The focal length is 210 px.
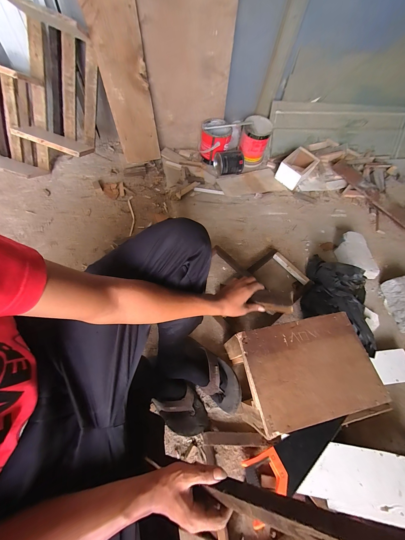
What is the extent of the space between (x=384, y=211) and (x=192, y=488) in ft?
4.525

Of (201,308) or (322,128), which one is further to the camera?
(322,128)

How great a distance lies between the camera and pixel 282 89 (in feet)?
3.509

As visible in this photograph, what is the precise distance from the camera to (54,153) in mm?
1083

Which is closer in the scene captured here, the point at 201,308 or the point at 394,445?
the point at 201,308

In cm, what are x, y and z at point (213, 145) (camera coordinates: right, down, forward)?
(5.5, -61.2, 102.7)

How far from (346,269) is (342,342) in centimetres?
29.3

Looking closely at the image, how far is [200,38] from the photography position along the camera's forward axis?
86.2 centimetres

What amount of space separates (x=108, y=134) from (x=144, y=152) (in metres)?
0.292

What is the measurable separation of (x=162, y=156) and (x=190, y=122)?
225 millimetres

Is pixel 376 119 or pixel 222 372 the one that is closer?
pixel 222 372

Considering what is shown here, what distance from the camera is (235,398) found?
59.7 cm

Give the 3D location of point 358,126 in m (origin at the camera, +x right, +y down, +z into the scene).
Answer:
(0.922, -0.849, 1.232)

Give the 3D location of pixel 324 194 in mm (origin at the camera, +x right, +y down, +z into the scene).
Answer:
(659, -405, 1123)

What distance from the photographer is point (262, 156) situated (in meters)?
1.163

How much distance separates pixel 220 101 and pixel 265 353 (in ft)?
3.764

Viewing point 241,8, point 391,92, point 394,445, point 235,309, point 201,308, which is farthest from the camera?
point 391,92

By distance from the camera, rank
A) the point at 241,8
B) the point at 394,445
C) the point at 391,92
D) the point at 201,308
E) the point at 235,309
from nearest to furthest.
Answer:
the point at 201,308 < the point at 235,309 < the point at 394,445 < the point at 241,8 < the point at 391,92

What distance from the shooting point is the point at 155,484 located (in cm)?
33.8

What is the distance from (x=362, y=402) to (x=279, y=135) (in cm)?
125.0

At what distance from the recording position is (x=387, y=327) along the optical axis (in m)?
0.819

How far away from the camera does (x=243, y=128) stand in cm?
105.6

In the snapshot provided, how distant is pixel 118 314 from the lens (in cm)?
33.8
